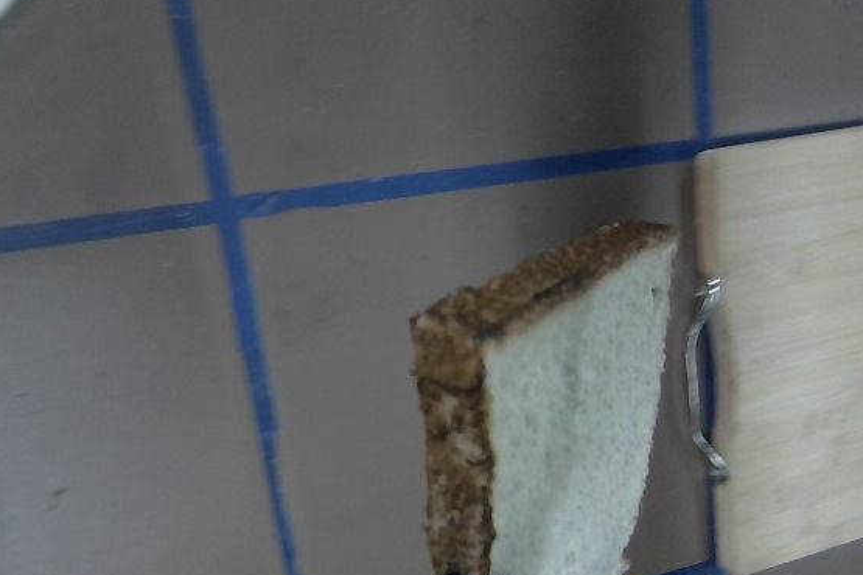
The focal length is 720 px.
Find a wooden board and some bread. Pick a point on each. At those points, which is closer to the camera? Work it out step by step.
Wooden board: pixel (807, 218), depth ≈ 36.8 cm
Bread: pixel (540, 362), depth ≈ 15.1 cm
Compare the depths: 15.1 < 36.8
Answer: bread
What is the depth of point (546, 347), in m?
0.151
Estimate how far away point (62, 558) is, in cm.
32.0
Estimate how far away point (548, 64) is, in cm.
33.0
